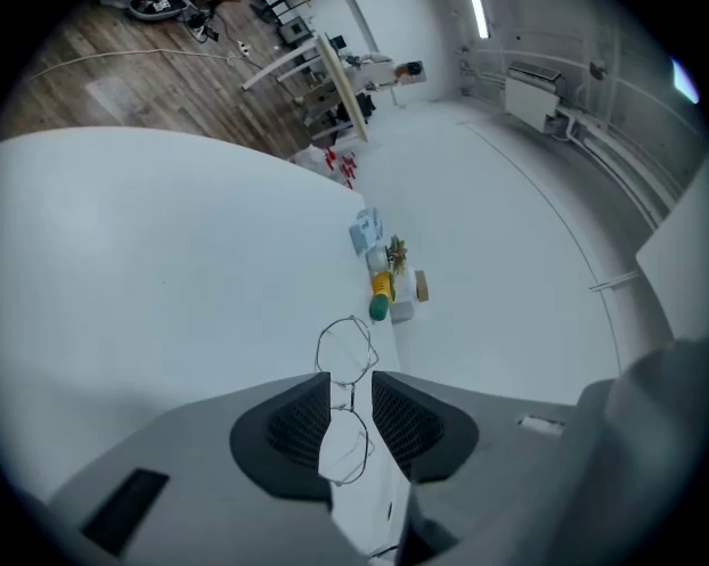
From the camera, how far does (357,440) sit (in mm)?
245

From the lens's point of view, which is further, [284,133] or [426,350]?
[284,133]

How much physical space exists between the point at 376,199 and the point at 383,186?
218mm

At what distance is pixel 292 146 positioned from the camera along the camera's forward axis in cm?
152.9

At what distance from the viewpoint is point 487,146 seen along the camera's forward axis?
1.393 m

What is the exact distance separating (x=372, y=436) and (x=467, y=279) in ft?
3.205

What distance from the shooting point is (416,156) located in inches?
66.34

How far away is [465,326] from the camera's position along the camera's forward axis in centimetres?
84.2

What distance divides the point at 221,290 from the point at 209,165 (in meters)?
0.108

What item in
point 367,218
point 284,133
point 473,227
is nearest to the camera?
point 367,218

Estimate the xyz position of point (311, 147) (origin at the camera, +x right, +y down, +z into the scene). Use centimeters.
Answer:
(-31.5, -101.5, 107.3)

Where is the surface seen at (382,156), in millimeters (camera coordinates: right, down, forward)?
(363, -1631, 1920)

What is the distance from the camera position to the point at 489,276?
0.900 meters

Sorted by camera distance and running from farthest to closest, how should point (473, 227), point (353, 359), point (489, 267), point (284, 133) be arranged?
point (284, 133) > point (473, 227) > point (489, 267) > point (353, 359)

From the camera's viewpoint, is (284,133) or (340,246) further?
(284,133)

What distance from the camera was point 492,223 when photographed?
102.6 centimetres

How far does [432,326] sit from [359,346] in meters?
0.743

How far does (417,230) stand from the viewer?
1230 mm

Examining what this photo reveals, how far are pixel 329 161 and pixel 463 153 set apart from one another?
4.963 ft

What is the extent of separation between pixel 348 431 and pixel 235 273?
27.4cm

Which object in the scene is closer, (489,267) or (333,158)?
(489,267)

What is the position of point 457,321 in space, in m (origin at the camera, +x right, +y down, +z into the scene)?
(0.575, 0.215, 0.868)

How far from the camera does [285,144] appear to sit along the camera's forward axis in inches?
56.02
